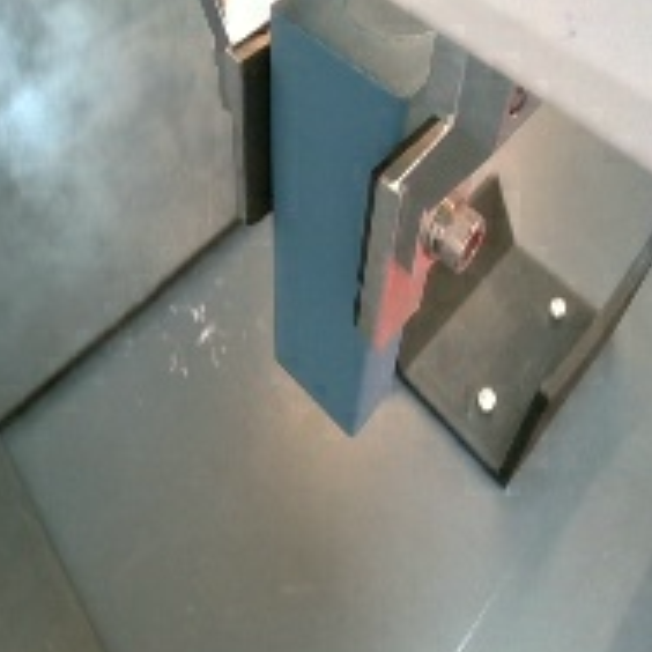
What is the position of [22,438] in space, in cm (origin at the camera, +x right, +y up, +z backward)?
(-18.7, -5.2, -31.9)

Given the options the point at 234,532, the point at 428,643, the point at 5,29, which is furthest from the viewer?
the point at 5,29

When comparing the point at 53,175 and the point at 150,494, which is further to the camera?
the point at 53,175

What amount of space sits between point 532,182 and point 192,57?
26.3 cm

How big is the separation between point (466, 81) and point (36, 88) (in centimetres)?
31.8

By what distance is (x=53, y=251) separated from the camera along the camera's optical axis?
1.088 feet

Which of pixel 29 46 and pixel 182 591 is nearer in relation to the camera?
pixel 182 591

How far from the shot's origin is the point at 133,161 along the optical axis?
0.357m

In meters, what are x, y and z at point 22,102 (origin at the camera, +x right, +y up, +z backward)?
(-0.187, 0.104, -0.325)

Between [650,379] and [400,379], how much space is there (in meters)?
0.156

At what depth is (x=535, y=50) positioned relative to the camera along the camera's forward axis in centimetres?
6.7

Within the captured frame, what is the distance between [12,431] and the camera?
321 millimetres

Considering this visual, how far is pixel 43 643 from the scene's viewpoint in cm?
24.1

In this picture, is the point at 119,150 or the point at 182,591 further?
the point at 119,150

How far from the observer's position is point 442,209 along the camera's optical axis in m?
0.114

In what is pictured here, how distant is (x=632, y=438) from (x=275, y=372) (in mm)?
216

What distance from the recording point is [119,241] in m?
0.352

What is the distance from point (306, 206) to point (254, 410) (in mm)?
204

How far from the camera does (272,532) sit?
29.8cm

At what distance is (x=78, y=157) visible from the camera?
13.37 inches

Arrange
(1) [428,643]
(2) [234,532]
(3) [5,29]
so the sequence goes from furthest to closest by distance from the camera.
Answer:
(3) [5,29] > (2) [234,532] > (1) [428,643]

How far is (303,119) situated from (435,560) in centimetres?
22.0

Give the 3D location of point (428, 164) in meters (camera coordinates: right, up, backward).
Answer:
(0.020, 0.023, -0.108)
